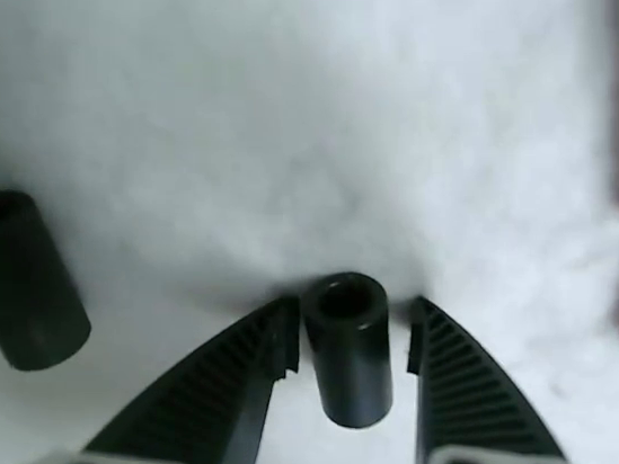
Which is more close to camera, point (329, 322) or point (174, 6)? Point (174, 6).
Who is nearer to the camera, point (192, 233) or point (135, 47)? Point (135, 47).
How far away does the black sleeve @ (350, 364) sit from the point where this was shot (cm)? Approx. 11.8 centimeters.
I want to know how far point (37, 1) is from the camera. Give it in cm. Approx. 8.2 centimeters.
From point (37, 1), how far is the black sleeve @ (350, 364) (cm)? Approx. 9.2 centimeters.
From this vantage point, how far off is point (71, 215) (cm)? Approx. 10.6 centimeters.
